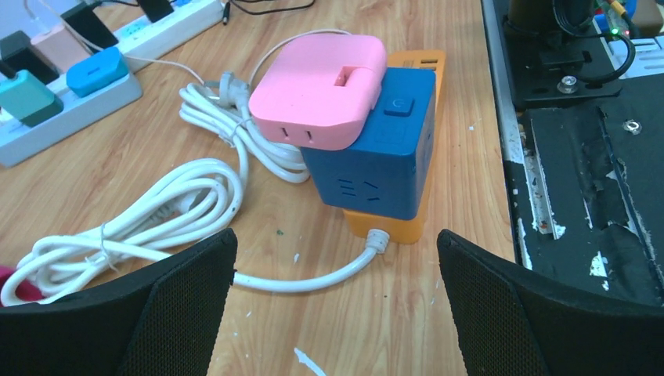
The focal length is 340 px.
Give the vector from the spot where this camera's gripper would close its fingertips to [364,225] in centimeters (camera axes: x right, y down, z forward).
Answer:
(1.7, 0.3, 6.4)

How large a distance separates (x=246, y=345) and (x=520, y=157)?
22.1 centimetres

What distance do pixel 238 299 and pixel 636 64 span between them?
0.342 m

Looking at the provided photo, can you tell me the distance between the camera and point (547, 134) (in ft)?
0.795

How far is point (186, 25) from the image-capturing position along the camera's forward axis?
0.450 metres

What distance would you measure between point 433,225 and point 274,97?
0.428 ft

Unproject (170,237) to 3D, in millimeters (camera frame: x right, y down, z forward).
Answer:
(-122, 33, 244)

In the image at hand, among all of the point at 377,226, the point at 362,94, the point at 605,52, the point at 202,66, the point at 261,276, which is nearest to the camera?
the point at 362,94

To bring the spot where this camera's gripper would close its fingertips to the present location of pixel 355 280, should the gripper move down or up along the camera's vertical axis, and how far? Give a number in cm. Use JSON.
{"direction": "down", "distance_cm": 3.7}

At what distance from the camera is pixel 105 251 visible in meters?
0.230

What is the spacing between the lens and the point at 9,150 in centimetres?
37.1

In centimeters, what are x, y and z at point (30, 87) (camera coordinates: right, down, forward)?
(-31.9, -10.8, 34.6)

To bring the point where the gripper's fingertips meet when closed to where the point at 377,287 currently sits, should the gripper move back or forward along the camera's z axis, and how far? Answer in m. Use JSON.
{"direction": "forward", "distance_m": 0.057}

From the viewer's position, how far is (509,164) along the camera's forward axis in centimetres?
23.5

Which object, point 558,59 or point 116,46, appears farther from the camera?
point 116,46

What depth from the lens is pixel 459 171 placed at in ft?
0.789

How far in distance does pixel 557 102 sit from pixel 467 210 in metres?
0.115

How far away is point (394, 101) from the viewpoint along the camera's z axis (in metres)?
0.160

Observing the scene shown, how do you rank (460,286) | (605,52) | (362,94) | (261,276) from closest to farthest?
(460,286) < (362,94) < (261,276) < (605,52)

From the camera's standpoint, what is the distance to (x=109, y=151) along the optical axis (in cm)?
35.8

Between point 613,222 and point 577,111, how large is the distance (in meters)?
0.092

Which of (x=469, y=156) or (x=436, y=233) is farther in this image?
(x=469, y=156)

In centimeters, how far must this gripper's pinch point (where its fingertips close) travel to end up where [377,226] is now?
6.4

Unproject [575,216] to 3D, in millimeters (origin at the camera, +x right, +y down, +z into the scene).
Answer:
(144, 15, 203)

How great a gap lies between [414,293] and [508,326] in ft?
0.385

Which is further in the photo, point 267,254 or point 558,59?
point 558,59

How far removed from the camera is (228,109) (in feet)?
1.097
